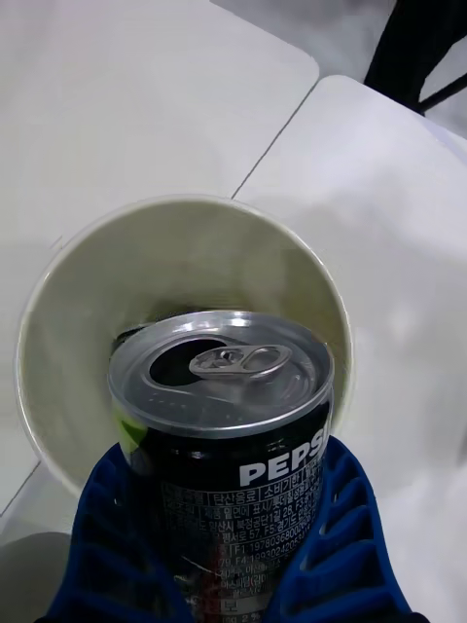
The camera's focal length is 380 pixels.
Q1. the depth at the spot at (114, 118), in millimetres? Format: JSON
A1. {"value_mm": 547}

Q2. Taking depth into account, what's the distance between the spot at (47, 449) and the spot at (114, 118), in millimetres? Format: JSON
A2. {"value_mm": 493}

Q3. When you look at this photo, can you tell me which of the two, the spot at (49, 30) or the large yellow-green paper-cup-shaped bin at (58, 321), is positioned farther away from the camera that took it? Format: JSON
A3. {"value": "spot at (49, 30)"}

